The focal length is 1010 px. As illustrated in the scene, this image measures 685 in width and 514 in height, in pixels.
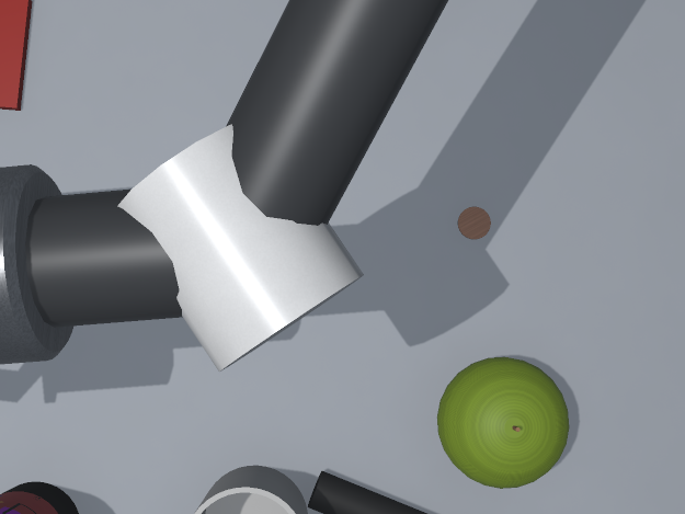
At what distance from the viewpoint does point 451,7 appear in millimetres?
679

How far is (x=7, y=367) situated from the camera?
0.654m

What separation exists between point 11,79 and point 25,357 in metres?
0.361

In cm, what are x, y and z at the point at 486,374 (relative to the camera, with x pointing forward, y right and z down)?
(60.3, 8.6, 7.0)

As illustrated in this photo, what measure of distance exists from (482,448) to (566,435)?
0.054 m

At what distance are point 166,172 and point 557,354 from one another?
400 millimetres

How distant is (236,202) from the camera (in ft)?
1.084

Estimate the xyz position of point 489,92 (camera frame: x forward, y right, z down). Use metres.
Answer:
(0.676, 0.098, -0.110)

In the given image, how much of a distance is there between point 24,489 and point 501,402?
11.71 inches

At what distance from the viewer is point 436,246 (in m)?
0.667

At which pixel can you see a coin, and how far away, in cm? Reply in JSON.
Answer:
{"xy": [474, 223], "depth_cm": 66.7}

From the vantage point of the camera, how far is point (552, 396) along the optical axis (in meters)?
0.601

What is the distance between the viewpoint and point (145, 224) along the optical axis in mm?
338

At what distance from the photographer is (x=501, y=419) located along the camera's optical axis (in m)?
0.588

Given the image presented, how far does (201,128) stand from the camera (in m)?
0.669
